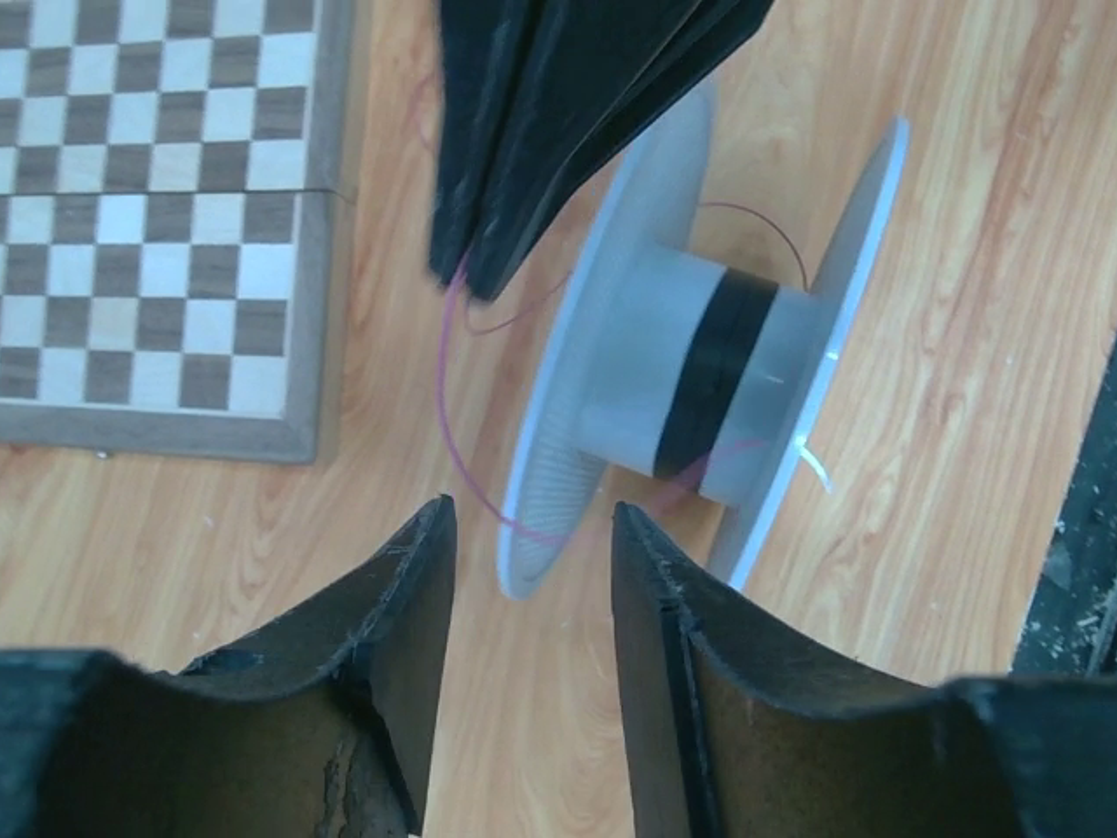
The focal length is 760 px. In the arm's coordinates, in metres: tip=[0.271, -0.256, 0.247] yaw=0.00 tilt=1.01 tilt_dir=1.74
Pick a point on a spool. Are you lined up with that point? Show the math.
Spool: at (692, 350)
Spot straight below the gripper: (652, 504)
Offset right in the image ≈ 0.027 m
Offset up in the image ≈ 0.049 m
Image right, in the arm's axes = (cos(yaw), sin(yaw)) = (cos(0.00), sin(0.00)) = (1.000, 0.000)
Image up, in the arm's axes = (-sin(yaw), cos(yaw)) = (0.000, 1.000)
Move = offset right × image right + offset up × image up = 0.027 × (1.000, 0.000) + 0.049 × (0.000, 1.000) = (0.027, 0.049) m
Target = tip + move = (0.271, -0.256) + (0.027, 0.049) = (0.298, -0.207) m
Distance to move = √(0.027² + 0.049²) = 0.056 m
Lined up (within 0.02 m)? 0.056 ≥ 0.02, so no
